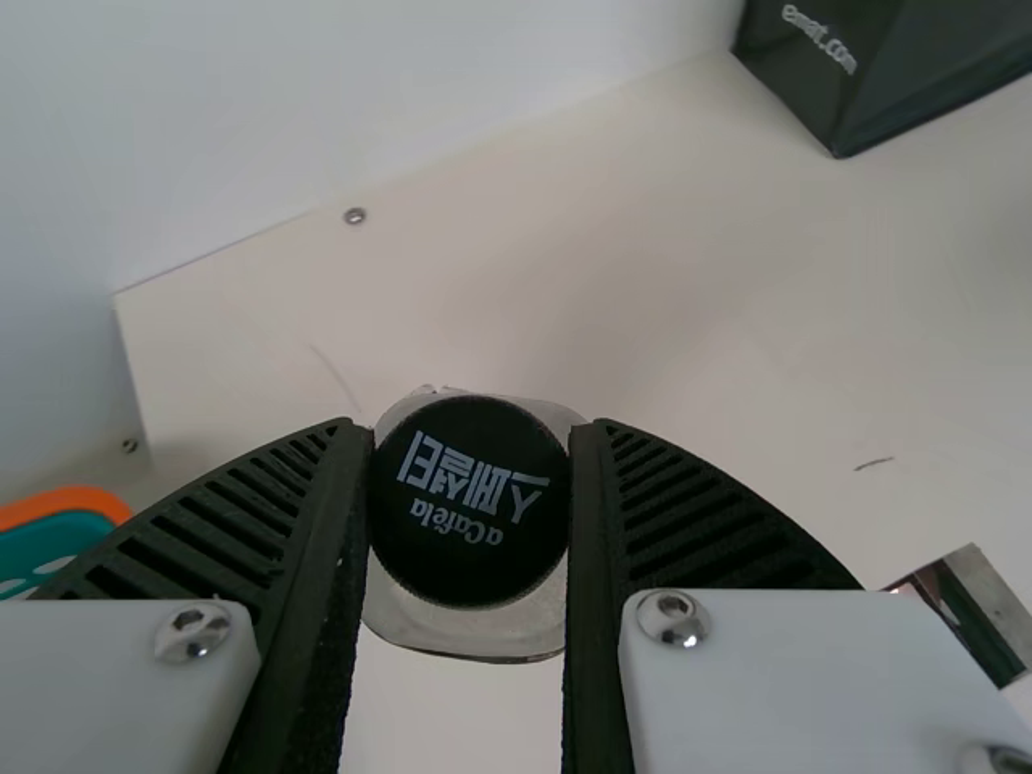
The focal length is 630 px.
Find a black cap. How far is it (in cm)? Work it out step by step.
Location: (471, 474)
Endpoints: (469, 397), (469, 605)
Apparent span = 605 - 397 = 208 px
True span ≈ 3.7 cm
Depth = focal length * true span / apparent span = 630 * 3.7 / 208 = 11.2 cm
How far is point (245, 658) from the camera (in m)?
0.066
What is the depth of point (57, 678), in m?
0.060
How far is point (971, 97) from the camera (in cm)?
44.1
